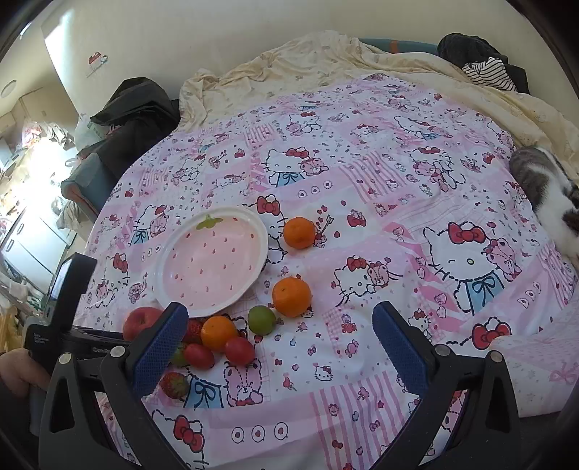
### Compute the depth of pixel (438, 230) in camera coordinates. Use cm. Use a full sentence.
The range from the camera to pixel (438, 230) is 23.7 centimetres.

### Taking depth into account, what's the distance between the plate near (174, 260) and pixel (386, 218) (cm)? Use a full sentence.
From the plate near (174, 260) to pixel (386, 218) it is 34.1 centimetres.

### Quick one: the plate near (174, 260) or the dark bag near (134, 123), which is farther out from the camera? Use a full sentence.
Between the dark bag near (134, 123) and the plate near (174, 260), the more distant from the lens is the dark bag.

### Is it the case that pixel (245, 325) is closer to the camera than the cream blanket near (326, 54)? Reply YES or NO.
YES

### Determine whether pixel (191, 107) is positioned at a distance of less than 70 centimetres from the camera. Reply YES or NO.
NO

